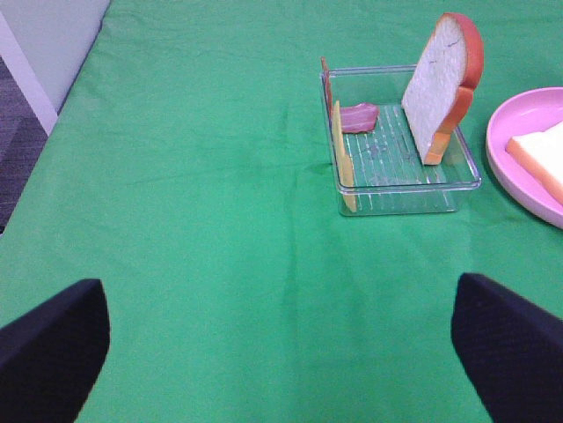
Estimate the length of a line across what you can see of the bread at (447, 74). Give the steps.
True size ≈ 13.4 cm
Opposite edges: (416, 145), (471, 21)
Size in the image = √((471 - 416)² + (145 - 21)²) = 136 px
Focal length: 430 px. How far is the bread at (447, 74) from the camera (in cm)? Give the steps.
Distance = focal length · true size / size in the image = 430 · 13.4 / 136 = 42.4 cm
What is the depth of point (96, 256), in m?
0.42
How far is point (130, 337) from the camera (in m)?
0.37
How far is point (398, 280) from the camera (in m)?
0.39
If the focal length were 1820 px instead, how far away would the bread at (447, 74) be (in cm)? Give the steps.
Distance = focal length · true size / size in the image = 1820 · 13.4 / 136 = 179.3 cm
